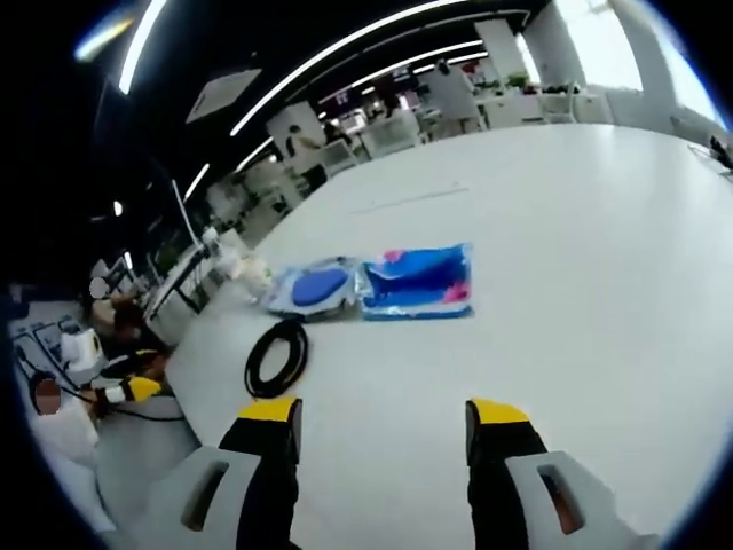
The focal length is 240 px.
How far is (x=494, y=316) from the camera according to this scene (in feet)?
0.672

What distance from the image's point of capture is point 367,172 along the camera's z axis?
2.914ft

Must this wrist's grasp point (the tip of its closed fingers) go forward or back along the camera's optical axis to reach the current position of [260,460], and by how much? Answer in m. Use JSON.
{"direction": "back", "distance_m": 0.072}

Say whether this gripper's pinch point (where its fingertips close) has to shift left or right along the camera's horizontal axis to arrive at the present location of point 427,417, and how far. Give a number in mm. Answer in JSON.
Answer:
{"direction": "right", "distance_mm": 27}

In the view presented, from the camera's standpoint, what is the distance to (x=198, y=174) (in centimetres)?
354.6

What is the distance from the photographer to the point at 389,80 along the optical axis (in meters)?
2.308

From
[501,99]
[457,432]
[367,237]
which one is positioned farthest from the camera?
[501,99]

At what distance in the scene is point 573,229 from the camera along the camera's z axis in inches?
8.93

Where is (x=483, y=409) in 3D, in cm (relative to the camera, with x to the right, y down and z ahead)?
(4.5, 5.3, 8.8)

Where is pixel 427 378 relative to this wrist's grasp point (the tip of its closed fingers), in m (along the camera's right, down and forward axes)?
(0.030, 0.023, 0.064)

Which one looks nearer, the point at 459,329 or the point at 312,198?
the point at 459,329

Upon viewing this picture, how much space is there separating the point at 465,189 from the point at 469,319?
30.9 centimetres

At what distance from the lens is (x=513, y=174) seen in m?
0.391

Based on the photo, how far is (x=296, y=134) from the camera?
8.826 feet

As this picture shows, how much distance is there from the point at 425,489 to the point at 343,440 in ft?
0.276

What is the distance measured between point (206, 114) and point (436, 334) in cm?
385.5

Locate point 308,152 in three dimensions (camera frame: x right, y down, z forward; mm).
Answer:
(-938, -1783, 2791)

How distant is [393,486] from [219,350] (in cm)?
40.9

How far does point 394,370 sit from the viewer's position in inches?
8.34

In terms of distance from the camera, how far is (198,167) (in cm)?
349.8

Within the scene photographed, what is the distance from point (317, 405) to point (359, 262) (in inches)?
8.47

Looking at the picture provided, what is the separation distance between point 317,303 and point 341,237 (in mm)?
198

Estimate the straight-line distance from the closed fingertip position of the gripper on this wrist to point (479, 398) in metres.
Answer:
0.078

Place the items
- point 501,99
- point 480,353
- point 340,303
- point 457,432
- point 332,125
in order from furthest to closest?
1. point 332,125
2. point 501,99
3. point 340,303
4. point 480,353
5. point 457,432

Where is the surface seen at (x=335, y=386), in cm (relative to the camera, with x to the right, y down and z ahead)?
(-4.4, 10.0, 22.5)

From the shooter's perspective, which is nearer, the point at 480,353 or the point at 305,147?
the point at 480,353
